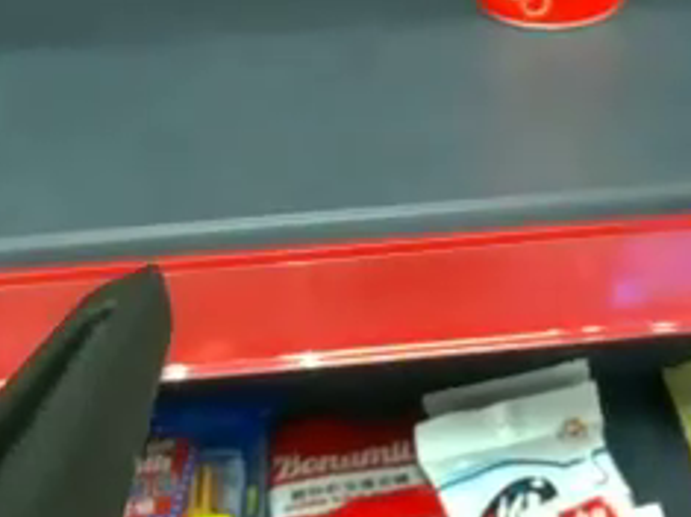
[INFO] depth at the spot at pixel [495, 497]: 66.4 centimeters
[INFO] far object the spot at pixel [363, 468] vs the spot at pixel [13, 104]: the spot at pixel [363, 468]
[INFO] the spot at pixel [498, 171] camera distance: 33.4 centimeters
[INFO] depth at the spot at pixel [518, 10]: 42.1 centimeters
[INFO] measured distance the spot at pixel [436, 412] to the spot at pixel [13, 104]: 42.8 centimeters
